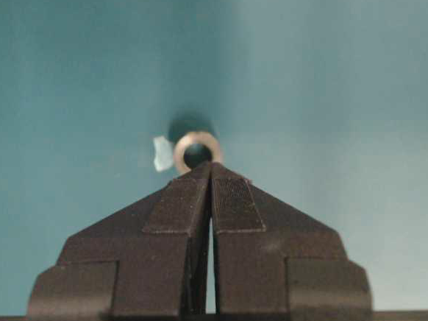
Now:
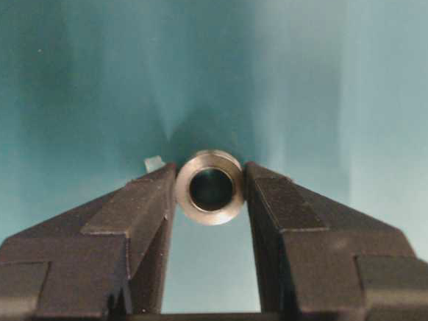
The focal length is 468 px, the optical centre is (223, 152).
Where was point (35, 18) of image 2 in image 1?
[79, 45]
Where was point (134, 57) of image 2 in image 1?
[145, 70]
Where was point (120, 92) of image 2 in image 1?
[135, 93]
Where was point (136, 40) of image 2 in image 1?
[146, 58]
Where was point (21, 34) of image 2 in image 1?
[69, 56]
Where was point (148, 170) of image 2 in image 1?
[155, 146]
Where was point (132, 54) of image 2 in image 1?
[143, 68]
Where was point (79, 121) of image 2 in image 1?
[108, 114]
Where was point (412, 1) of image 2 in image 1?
[330, 29]
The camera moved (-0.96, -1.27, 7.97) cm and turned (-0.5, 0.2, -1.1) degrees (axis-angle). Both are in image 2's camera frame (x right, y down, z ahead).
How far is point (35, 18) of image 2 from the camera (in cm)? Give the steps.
Same point in image 1: (79, 45)
Lens distortion: small
With the camera's turn undone = (79, 45) rotated by (0.5, -0.2, 1.1) degrees = (79, 38)
Disparity in x = 79 - 35 = 44 px
Pixels from centre = 79 - 223 = -144 px
Depth = (focal length * move right - pixels from centre * move ahead) / disparity = (468 * (-0.96) - (-144) * 7.97) / 44 = (-449.28 - (-1147.68)) / 44 = 698.4 / 44 = 15.9 cm
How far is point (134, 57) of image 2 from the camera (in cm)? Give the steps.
Same point in image 1: (145, 70)
Lens distortion: small
With the camera's turn undone = (145, 70) rotated by (0.5, -0.2, 1.1) degrees = (145, 64)
Disparity in x = 145 - 134 = 11 px
Pixels from centre = 145 - 223 = -78 px
Depth = (focal length * move right - pixels from centre * move ahead) / disparity = (468 * (-0.96) - (-78) * 7.97) / 11 = (-449.28 - (-621.66)) / 11 = 172.38 / 11 = 15.7 cm
